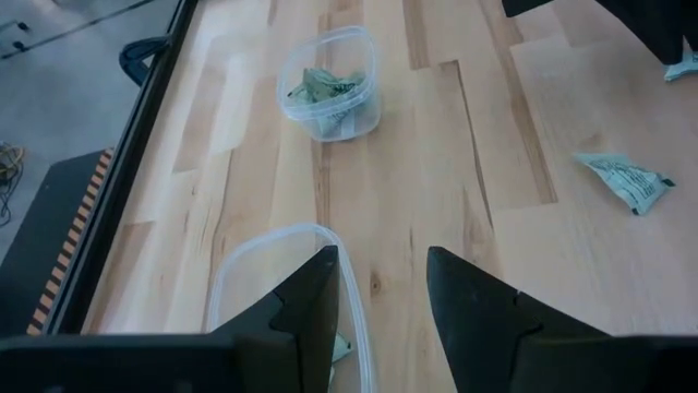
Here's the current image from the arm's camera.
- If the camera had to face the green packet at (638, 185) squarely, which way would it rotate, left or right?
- Right.
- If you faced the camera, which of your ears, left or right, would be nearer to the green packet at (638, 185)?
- Left.
